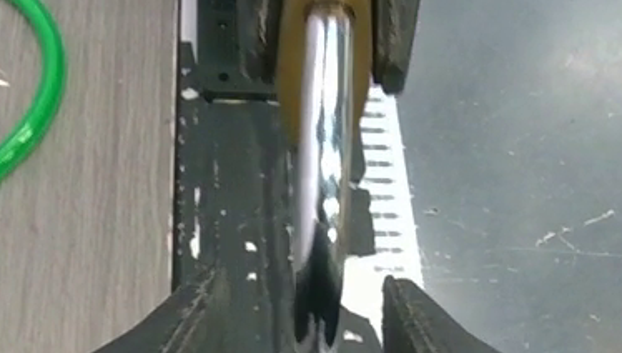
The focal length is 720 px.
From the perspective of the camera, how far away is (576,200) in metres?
0.421

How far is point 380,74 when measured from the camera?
0.134 metres

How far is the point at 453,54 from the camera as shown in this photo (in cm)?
46.2

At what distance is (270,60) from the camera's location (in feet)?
0.438

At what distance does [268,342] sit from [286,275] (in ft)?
0.120

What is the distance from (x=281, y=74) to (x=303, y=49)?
0.012 m

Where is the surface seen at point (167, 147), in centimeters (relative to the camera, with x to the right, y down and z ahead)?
(-8.0, -1.6, 39.9)

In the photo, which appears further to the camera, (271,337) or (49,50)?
(49,50)

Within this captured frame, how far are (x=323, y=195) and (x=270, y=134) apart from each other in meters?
0.305

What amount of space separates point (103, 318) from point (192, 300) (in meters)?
0.244

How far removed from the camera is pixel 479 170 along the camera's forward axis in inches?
16.57

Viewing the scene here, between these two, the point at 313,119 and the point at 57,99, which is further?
the point at 57,99

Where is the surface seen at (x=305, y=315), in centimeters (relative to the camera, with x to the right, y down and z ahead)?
(-0.1, 2.1, 10.8)

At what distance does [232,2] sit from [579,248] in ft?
0.833

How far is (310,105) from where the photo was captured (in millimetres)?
111

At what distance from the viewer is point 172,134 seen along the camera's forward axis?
404 mm

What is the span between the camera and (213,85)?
1.365 feet

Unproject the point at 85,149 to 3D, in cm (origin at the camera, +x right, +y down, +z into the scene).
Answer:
(-12.2, -1.5, 39.1)

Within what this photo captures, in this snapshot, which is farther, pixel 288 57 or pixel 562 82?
pixel 562 82

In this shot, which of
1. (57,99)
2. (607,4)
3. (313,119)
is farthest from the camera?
(607,4)

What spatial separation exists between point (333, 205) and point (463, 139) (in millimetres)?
335

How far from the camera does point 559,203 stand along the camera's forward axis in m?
0.417

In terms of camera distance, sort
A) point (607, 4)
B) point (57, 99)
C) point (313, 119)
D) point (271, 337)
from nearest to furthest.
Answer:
1. point (313, 119)
2. point (271, 337)
3. point (57, 99)
4. point (607, 4)
